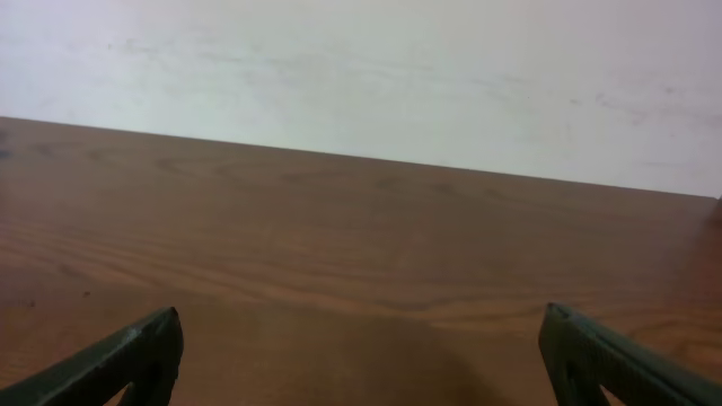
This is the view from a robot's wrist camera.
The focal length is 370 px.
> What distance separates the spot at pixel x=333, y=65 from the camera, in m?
approx. 0.563 meters
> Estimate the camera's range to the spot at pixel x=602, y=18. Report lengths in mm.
approx. 498 millimeters
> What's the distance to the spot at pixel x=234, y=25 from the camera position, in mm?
approx. 551 millimeters
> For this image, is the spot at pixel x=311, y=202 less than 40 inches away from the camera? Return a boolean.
true
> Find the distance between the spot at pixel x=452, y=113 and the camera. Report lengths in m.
approx. 0.577 meters
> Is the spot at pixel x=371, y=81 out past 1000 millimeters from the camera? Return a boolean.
false
